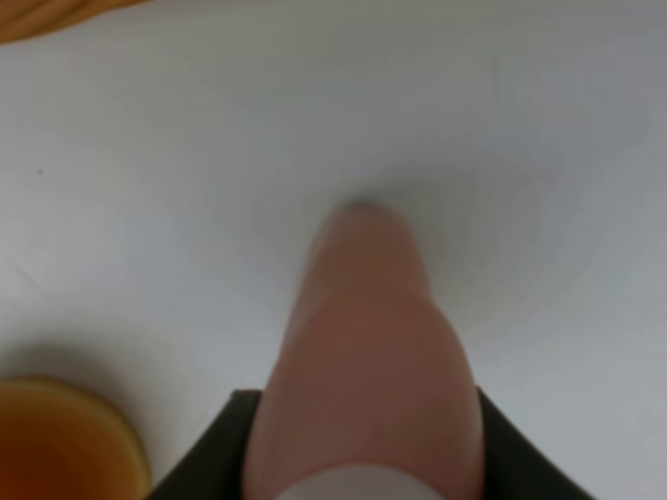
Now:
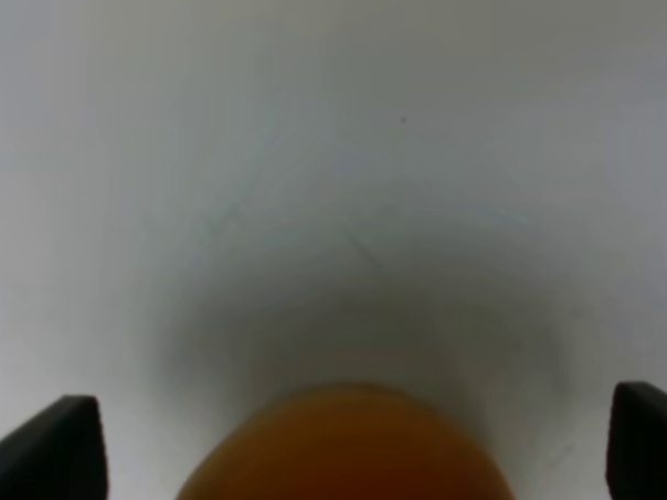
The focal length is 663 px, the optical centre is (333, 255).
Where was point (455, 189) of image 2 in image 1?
[102, 209]
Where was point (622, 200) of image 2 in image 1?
[232, 213]
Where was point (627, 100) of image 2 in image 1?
[228, 136]
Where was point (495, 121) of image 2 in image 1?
[127, 155]
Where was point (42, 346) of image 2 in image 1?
out of view
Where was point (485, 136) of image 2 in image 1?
[120, 166]
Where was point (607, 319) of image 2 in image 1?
[231, 306]
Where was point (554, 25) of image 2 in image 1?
[164, 78]
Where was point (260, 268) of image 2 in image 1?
out of view
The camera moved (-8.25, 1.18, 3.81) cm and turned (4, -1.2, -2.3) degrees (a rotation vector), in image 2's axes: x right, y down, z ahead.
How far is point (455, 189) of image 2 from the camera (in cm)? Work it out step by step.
Same point in image 1: (102, 209)
Lens distortion: small
With the camera's turn undone = (102, 209) rotated by (-4, 1.2, 2.3) degrees = (119, 247)
Shift in x = 119 − 455 = -336 px
Pixels from centre = 119 − 333 = -214 px
Depth = (focal length × move right − pixels from centre × move ahead) / shift = (663 × (-8.25) − (-214) × 3.81) / (-336) = (-5469.75 − (-815.34)) / (-336) = -4654.41 / (-336) = 13.9 cm
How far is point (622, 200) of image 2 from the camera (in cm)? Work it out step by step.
Same point in image 1: (232, 213)
Lens distortion: small
With the camera's turn undone = (232, 213) rotated by (-4, 1.2, 2.3) degrees = (247, 256)
Shift in x = 247 − 622 = -375 px
Pixels from centre = 247 − 333 = -86 px
Depth = (focal length × move right − pixels from centre × move ahead) / shift = (663 × (-8.25) − (-86) × 3.81) / (-375) = (-5469.75 − (-327.66)) / (-375) = -5142.09 / (-375) = 13.7 cm
